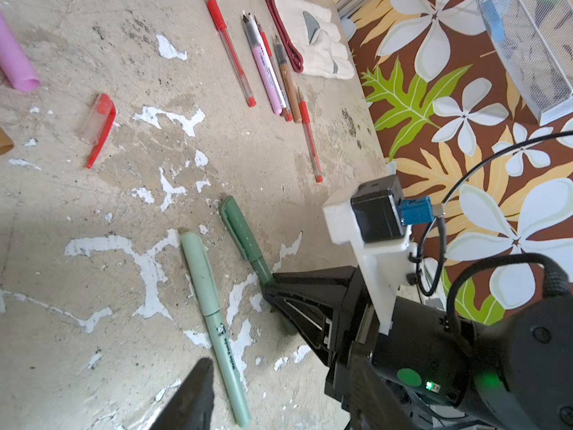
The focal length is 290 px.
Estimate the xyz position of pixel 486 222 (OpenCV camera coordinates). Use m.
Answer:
(0.436, 0.015, 0.630)

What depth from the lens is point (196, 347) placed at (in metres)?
0.201

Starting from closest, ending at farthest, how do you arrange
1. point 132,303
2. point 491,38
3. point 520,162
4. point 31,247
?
1. point 31,247
2. point 132,303
3. point 491,38
4. point 520,162

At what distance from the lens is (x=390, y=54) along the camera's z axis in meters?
0.727

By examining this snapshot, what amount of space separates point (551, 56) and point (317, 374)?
0.557 meters

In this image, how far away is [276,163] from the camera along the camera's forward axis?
33.3 centimetres

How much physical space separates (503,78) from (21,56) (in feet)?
2.490

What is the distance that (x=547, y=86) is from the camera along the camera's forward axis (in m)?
0.473

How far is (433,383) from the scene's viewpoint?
0.617 feet

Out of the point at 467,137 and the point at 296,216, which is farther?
the point at 467,137

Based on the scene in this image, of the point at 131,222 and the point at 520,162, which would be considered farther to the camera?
the point at 520,162

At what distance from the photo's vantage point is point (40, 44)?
0.569 ft

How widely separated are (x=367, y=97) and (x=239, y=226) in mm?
660

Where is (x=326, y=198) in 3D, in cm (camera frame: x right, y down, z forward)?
(5.6, -2.2, 40.5)

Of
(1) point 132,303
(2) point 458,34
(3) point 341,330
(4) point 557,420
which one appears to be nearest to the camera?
(4) point 557,420

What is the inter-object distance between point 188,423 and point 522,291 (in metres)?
0.749

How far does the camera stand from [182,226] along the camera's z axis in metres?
0.217

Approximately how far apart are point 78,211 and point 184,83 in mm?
144

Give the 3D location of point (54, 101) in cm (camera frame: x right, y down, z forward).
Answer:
(-14.2, -6.5, 17.2)

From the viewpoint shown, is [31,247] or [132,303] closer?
[31,247]

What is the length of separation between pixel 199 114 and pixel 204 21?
11.3 cm

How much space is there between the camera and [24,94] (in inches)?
6.32

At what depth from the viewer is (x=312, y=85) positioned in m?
0.471
